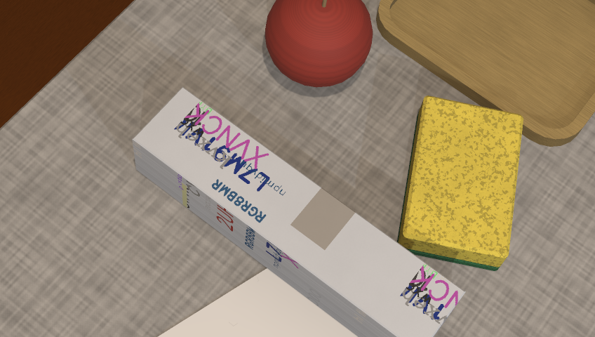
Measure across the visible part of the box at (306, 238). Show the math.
Real size ≈ 20.5 cm
Endpoints: (148, 123), (436, 332)
Apparent size = √((436 − 148)² + (332 − 123)²) = 356 px
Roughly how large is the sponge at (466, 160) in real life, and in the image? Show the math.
Real size ≈ 10.0 cm
Endpoints: (450, 261), (475, 105)
Apparent size = √((475 − 450)² + (261 − 105)²) = 158 px
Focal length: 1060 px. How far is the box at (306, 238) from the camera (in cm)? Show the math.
Depth = focal length × real size ÷ apparent size = 1060 × 20.5 ÷ 356 = 61.0 cm
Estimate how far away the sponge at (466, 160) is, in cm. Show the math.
Depth = focal length × real size ÷ apparent size = 1060 × 10.0 ÷ 158 = 67.1 cm
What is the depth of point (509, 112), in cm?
66.7
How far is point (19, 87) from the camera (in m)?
1.406
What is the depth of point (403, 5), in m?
0.721
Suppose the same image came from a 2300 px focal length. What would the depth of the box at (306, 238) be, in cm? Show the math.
Depth = focal length × real size ÷ apparent size = 2300 × 20.5 ÷ 356 = 132.4 cm
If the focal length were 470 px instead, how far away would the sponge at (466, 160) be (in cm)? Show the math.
Depth = focal length × real size ÷ apparent size = 470 × 10.0 ÷ 158 = 29.7 cm
